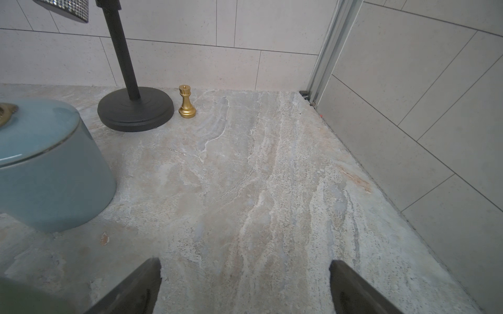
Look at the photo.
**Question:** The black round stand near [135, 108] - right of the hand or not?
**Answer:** No.

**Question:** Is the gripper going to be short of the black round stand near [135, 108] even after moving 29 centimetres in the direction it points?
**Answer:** No.

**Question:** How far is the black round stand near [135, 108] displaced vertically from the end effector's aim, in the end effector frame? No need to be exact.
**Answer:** Up: 4 centimetres.

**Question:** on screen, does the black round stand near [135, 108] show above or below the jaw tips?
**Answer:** Above.

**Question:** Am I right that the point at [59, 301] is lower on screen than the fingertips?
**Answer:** Yes.

